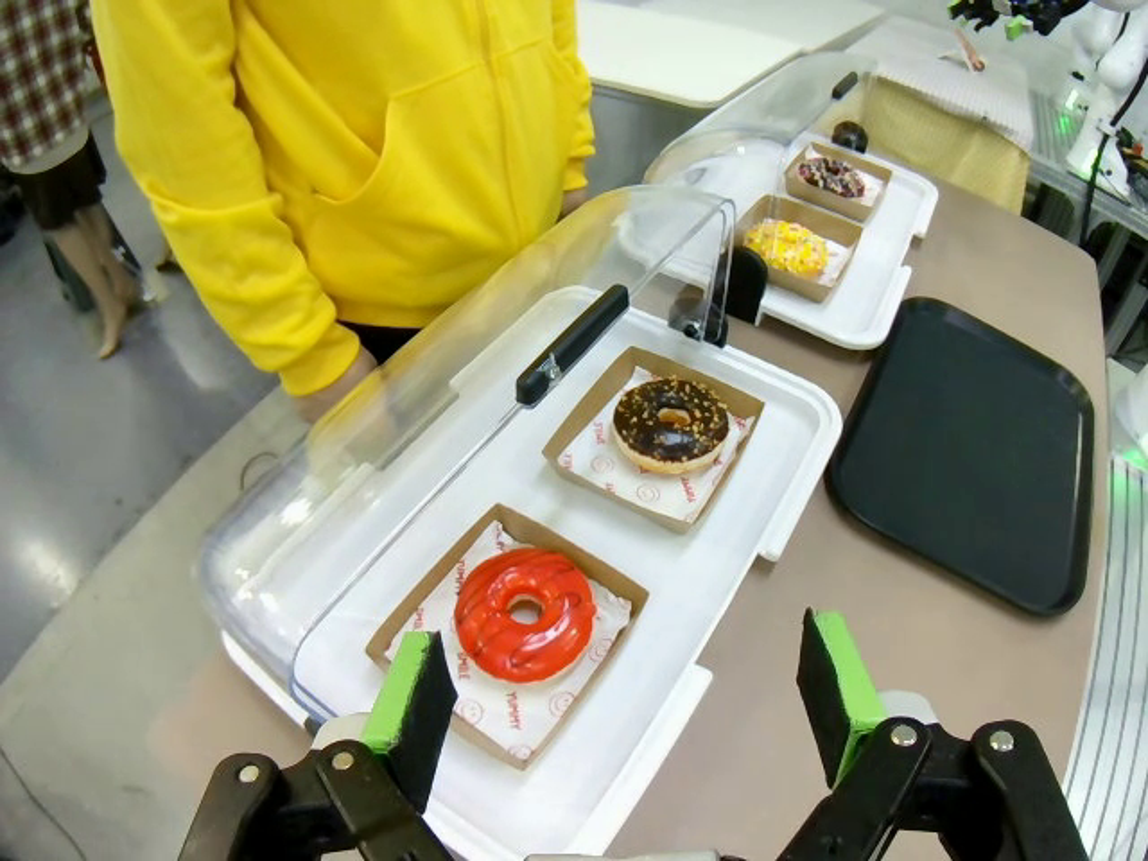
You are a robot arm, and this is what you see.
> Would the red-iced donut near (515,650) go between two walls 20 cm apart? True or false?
True
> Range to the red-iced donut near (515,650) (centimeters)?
38.4 cm
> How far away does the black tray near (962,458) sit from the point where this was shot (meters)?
0.528 m
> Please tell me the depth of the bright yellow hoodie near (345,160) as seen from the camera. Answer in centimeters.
47.4 cm
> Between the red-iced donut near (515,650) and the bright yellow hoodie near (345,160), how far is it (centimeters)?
39.7 cm
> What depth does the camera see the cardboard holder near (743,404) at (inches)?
21.2 in
